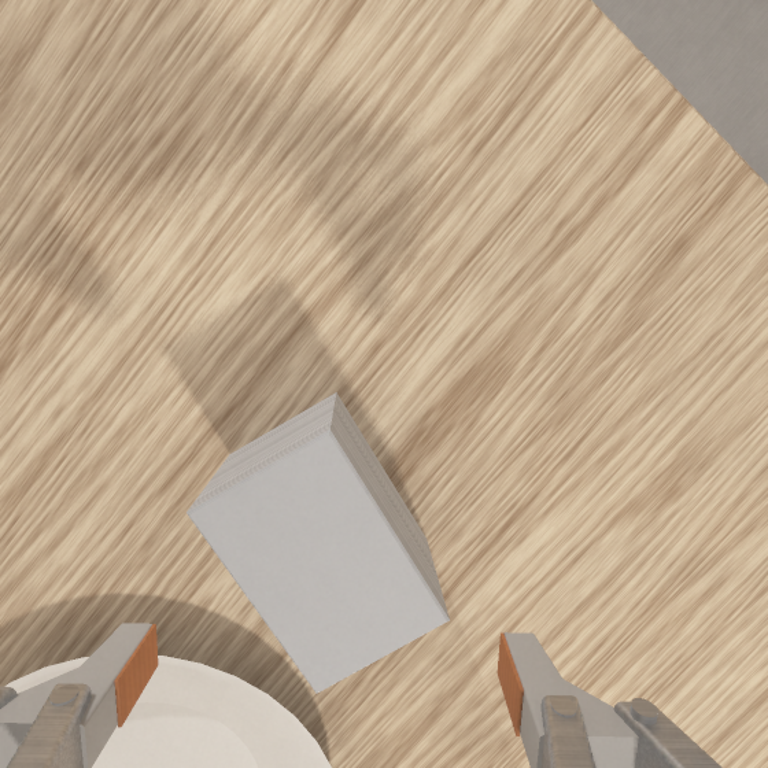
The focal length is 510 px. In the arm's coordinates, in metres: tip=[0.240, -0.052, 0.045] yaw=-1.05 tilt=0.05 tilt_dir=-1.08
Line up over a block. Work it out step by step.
Block: pixel (322, 545)
Going straight down, the gripper lands at: (335, 560)
Error right in the image ≈ -0.004 m
Error up in the image ≈ 0.006 m
Image right, in the arm's axes = (cos(yaw), sin(yaw)) = (cos(-1.05), sin(-1.05)) = (0.498, -0.867)
Image up, in the arm's axes = (-sin(yaw), cos(yaw)) = (0.867, 0.498)
Move = error right * image right + error up * image up = -0.004 * (0.498, -0.867) + 0.006 * (0.867, 0.498) = (0.003, 0.006) m
Target = tip + move = (0.240, -0.052) + (0.003, 0.006) = (0.243, -0.046) m
Length of the move = sqrt(0.003^2 + 0.006^2) = 0.007 m
Lined up before moving (within 0.02 m)? 0.007 < 0.02, so yes
